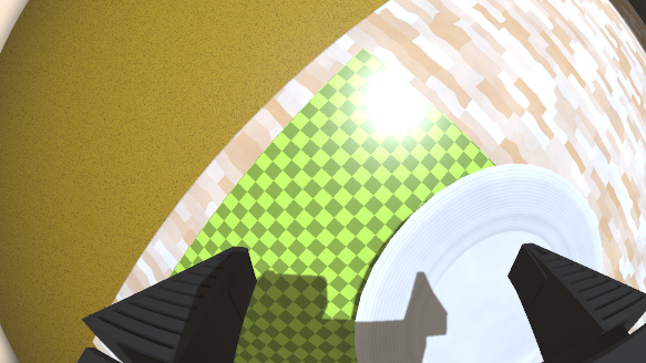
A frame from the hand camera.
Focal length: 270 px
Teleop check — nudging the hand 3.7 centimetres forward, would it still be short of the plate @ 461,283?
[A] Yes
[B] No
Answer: [A] Yes
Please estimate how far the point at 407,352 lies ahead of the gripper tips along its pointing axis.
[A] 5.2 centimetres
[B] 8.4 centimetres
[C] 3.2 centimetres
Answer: [C] 3.2 centimetres
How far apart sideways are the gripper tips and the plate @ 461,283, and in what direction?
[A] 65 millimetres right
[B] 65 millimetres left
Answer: [A] 65 millimetres right
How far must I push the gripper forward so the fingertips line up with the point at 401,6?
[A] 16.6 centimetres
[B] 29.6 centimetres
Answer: [A] 16.6 centimetres
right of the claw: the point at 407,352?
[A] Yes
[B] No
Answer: [A] Yes
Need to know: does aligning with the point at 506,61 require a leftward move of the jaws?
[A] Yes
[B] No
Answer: [B] No
